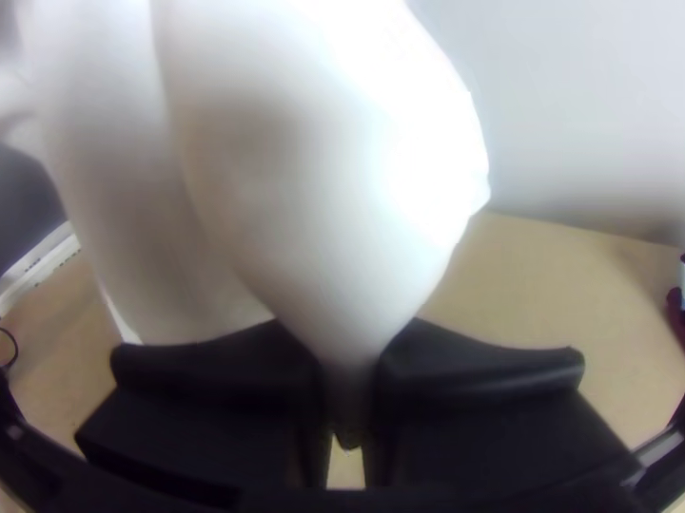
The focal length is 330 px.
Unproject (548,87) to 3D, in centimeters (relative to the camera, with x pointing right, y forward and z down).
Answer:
(29.5, 35.0, -23.1)

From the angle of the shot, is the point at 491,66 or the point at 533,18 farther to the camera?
the point at 491,66

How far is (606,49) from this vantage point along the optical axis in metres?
0.261

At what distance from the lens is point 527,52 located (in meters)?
0.335

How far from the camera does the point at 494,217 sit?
0.406 m

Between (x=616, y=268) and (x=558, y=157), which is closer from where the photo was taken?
(x=616, y=268)

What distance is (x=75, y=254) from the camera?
1.843ft

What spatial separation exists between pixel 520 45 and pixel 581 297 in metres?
0.344

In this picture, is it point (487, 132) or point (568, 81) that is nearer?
point (568, 81)

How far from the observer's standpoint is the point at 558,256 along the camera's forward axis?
320mm

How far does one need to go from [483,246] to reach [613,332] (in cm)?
18.8

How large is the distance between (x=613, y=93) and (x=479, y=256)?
315 mm

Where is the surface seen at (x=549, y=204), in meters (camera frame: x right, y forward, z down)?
(0.344, 0.460, -0.077)

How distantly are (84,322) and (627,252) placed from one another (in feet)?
2.458

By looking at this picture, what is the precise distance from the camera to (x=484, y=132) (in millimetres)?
453

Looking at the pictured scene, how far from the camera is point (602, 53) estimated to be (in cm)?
26.8

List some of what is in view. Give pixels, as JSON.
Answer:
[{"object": "t-shirt", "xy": [292, 171]}]

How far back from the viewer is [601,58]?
0.896ft
